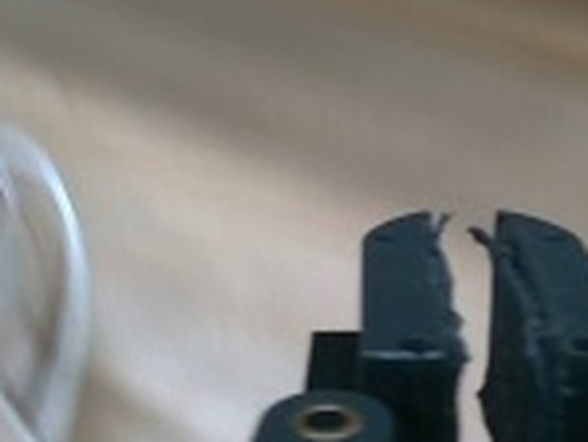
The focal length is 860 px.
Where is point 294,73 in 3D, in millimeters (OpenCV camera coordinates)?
(1, -48, 279)

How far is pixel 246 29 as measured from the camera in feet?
0.969

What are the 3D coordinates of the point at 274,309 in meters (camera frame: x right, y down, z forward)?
(-0.004, 0.023, 0.220)

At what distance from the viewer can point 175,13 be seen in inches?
11.93

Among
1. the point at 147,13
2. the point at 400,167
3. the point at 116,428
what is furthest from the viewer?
the point at 147,13

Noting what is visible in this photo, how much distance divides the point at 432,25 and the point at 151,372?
15.3cm

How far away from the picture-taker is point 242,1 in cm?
30.5

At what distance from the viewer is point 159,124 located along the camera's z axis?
0.267 metres

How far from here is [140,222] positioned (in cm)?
24.2

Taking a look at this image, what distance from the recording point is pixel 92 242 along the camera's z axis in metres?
0.239

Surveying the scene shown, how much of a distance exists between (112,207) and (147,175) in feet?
0.048

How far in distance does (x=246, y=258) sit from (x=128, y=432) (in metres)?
0.055

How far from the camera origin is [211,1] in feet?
1.005

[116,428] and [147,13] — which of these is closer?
[116,428]

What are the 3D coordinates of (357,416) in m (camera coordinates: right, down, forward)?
(0.005, 0.017, 0.072)

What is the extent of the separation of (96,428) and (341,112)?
0.119m

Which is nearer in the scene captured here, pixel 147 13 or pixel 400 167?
pixel 400 167

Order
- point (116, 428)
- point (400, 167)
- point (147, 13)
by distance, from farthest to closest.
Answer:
point (147, 13)
point (400, 167)
point (116, 428)

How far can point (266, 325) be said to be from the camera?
217 mm

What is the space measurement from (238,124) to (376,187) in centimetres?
4.9

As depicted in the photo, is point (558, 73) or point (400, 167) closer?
point (400, 167)

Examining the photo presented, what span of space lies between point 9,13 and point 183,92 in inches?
3.05

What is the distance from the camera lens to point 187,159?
0.256m
